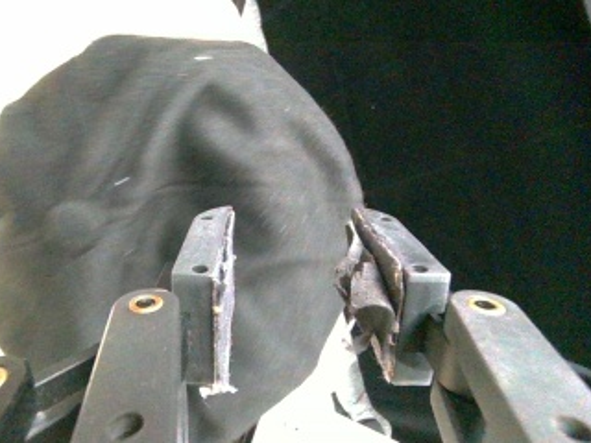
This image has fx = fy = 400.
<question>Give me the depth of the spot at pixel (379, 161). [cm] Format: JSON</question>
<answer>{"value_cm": 134.6}</answer>
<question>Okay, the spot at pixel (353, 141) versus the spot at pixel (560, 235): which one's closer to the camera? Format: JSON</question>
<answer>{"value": "spot at pixel (560, 235)"}</answer>
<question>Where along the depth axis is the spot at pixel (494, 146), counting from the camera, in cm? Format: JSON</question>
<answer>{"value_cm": 114.2}</answer>
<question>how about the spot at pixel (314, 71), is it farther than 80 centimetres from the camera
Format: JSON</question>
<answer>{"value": true}</answer>
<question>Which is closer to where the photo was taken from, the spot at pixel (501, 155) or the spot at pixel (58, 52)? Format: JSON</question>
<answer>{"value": "spot at pixel (58, 52)"}</answer>
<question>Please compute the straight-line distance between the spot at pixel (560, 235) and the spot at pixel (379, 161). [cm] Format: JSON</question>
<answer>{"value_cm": 53.3}</answer>
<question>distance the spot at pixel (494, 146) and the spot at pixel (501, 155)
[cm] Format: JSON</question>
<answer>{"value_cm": 3.2}</answer>
